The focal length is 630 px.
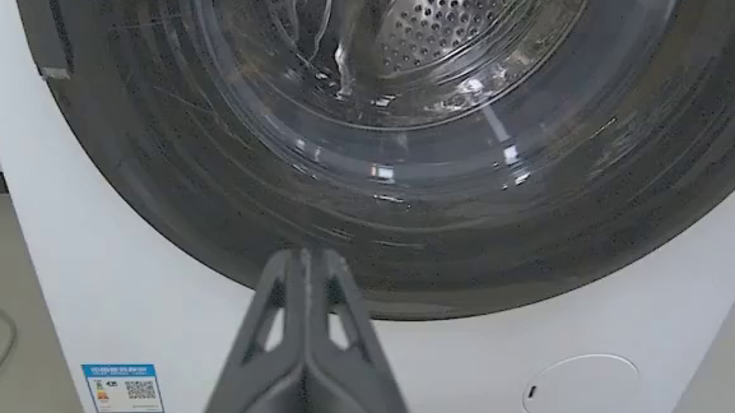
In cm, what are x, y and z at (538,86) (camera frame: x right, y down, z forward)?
(12.7, -8.9, 47.9)

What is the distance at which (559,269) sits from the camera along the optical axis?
1.567 feet

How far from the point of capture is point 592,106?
0.462m

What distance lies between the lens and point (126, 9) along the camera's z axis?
0.371m

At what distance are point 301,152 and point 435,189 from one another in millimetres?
105

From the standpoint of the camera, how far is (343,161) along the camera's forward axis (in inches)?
19.10

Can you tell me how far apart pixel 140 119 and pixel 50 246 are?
160mm

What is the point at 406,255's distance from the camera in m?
0.471

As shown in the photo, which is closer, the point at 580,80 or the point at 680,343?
the point at 580,80

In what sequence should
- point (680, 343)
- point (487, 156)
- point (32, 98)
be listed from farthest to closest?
1. point (680, 343)
2. point (487, 156)
3. point (32, 98)

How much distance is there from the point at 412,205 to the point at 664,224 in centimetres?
18.1

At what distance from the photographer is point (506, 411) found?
642 millimetres

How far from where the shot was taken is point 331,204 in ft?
1.502

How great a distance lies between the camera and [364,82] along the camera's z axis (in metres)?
0.478

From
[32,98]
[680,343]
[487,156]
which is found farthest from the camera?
[680,343]

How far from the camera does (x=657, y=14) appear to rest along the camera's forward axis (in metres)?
0.426

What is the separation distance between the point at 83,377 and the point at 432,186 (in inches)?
14.71

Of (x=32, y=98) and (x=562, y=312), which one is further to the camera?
(x=562, y=312)

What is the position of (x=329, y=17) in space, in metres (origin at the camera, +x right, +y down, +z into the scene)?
(-0.028, -0.135, 0.451)

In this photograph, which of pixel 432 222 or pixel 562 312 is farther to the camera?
pixel 562 312

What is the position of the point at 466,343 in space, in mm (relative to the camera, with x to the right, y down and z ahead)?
(91, 127, 579)

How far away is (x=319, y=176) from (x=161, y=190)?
0.376 ft

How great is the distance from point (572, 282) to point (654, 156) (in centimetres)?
11.0
